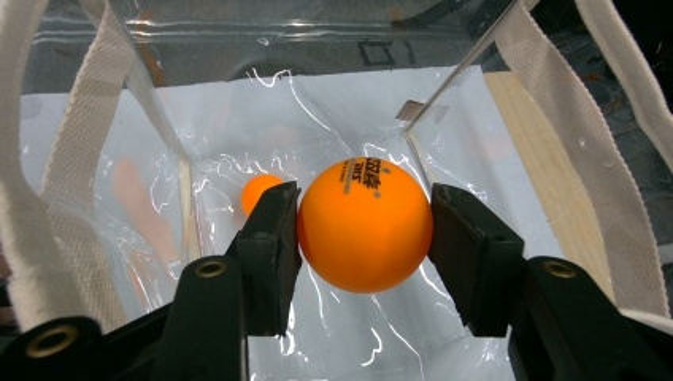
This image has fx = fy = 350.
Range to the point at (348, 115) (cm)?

around 34.1 centimetres

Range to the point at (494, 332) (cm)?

around 7.5 centimetres

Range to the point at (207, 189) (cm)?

around 29.0 centimetres

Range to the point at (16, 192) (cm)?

around 7.5 centimetres

